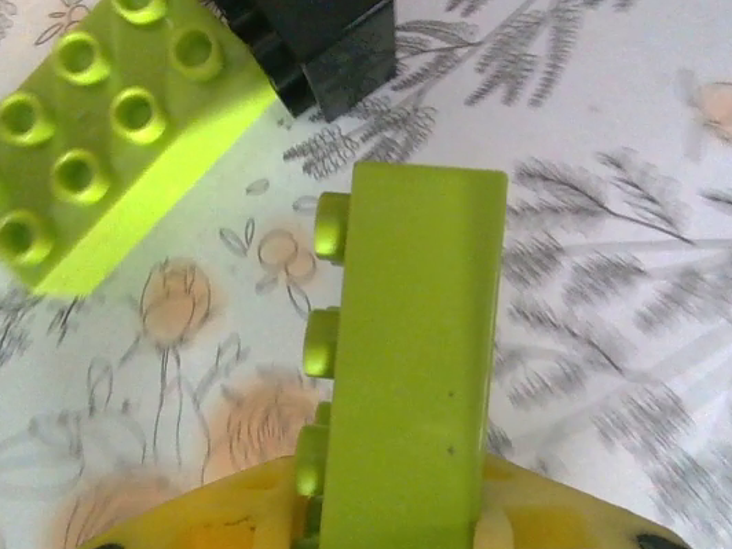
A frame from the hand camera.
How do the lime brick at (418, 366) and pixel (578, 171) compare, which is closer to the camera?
The lime brick at (418, 366).

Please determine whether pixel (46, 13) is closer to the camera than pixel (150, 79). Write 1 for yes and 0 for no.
0

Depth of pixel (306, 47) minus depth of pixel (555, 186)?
-1.1 inches.

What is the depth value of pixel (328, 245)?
2.9 inches.

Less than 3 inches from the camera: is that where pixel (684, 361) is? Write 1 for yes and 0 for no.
0

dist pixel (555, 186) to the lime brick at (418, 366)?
2.7 inches.

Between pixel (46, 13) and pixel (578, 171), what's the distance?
5.0 inches.

